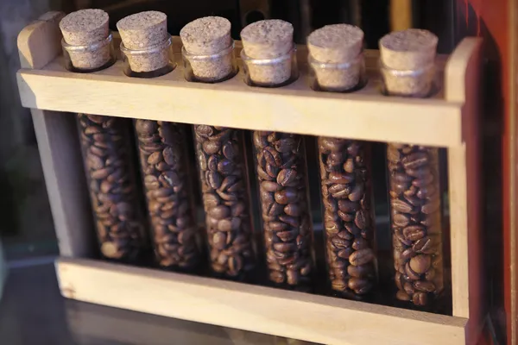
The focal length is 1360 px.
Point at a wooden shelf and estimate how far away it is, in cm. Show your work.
Location: (249, 103)
Endpoints: (21, 85), (459, 120)
Apparent size = √((459 - 21)² + (120 - 85)²) = 439 px
True size ≈ 20.5 cm
Distance = focal length · true size / apparent size = 1360 · 20.5 / 439 = 63.5 cm
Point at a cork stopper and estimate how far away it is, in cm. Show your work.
Location: (408, 62)
Endpoints: (407, 96), (409, 29)
Apparent size = √((409 - 407)² + (96 - 29)²) = 67 px
True size ≈ 3.0 cm
Distance = focal length · true size / apparent size = 1360 · 3.0 / 67 = 60.9 cm
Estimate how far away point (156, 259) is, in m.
0.73
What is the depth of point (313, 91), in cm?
62.9
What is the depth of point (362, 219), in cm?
66.6
